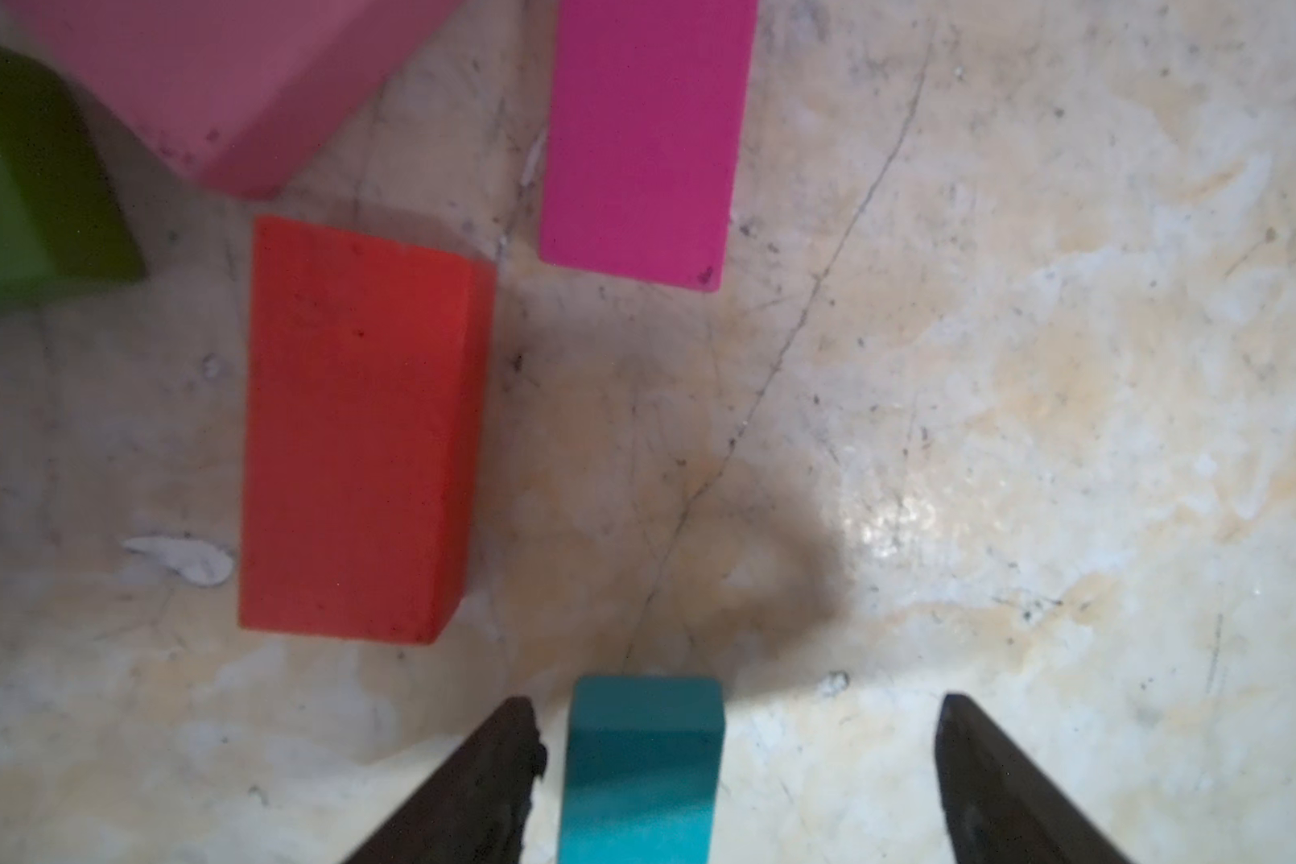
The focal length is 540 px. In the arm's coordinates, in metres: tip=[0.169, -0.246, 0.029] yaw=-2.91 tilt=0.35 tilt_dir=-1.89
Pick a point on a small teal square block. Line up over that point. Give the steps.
Small teal square block: at (639, 778)
Going straight down, the gripper lands at: (712, 652)
Error right in the image ≈ -0.017 m
Error up in the image ≈ -0.014 m
Image right, in the arm's axes = (cos(yaw), sin(yaw)) = (cos(-2.91), sin(-2.91)) = (-0.973, -0.230)
Image up, in the arm's axes = (-sin(yaw), cos(yaw)) = (0.230, -0.973)
Move = error right * image right + error up * image up = -0.017 * (-0.973, -0.230) + (-0.014) * (0.230, -0.973) = (0.013, 0.018) m
Target = tip + move = (0.169, -0.246) + (0.013, 0.018) = (0.182, -0.228) m
Length of the move = sqrt(0.013^2 + 0.018^2) = 0.022 m
Lined up to begin with (within 0.02 m)? 0.022 >= 0.02, so no
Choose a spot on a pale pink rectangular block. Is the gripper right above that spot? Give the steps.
Pale pink rectangular block: at (226, 48)
Going straight down, the gripper lands at: (712, 652)
Error right in the image ≈ -0.065 m
Error up in the image ≈ 0.099 m
Image right, in the arm's axes = (cos(yaw), sin(yaw)) = (cos(-2.91), sin(-2.91)) = (-0.973, -0.230)
Image up, in the arm's axes = (-sin(yaw), cos(yaw)) = (0.230, -0.973)
Move = error right * image right + error up * image up = -0.065 * (-0.973, -0.230) + 0.099 * (0.230, -0.973) = (0.086, -0.081) m
Target = tip + move = (0.169, -0.246) + (0.086, -0.081) = (0.255, -0.327) m
Length of the move = sqrt(0.086^2 + (-0.081)^2) = 0.118 m
Lined up (within 0.02 m)? 0.118 >= 0.02, so no
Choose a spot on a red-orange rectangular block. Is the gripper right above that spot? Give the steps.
Red-orange rectangular block: at (363, 435)
Going straight down, the gripper lands at: (712, 652)
Error right in the image ≈ -0.055 m
Error up in the image ≈ 0.050 m
Image right, in the arm's axes = (cos(yaw), sin(yaw)) = (cos(-2.91), sin(-2.91)) = (-0.973, -0.230)
Image up, in the arm's axes = (-sin(yaw), cos(yaw)) = (0.230, -0.973)
Move = error right * image right + error up * image up = -0.055 * (-0.973, -0.230) + 0.050 * (0.230, -0.973) = (0.065, -0.036) m
Target = tip + move = (0.169, -0.246) + (0.065, -0.036) = (0.234, -0.282) m
Length of the move = sqrt(0.065^2 + (-0.036)^2) = 0.074 m
Lined up (within 0.02 m)? 0.074 >= 0.02, so no
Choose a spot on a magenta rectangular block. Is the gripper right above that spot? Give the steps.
Magenta rectangular block: at (645, 108)
Going straight down, the gripper lands at: (712, 652)
Error right in the image ≈ -0.011 m
Error up in the image ≈ 0.095 m
Image right, in the arm's axes = (cos(yaw), sin(yaw)) = (cos(-2.91), sin(-2.91)) = (-0.973, -0.230)
Image up, in the arm's axes = (-sin(yaw), cos(yaw)) = (0.230, -0.973)
Move = error right * image right + error up * image up = -0.011 * (-0.973, -0.230) + 0.095 * (0.230, -0.973) = (0.033, -0.090) m
Target = tip + move = (0.169, -0.246) + (0.033, -0.090) = (0.202, -0.336) m
Length of the move = sqrt(0.033^2 + (-0.090)^2) = 0.096 m
Lined up (within 0.02 m)? 0.096 >= 0.02, so no
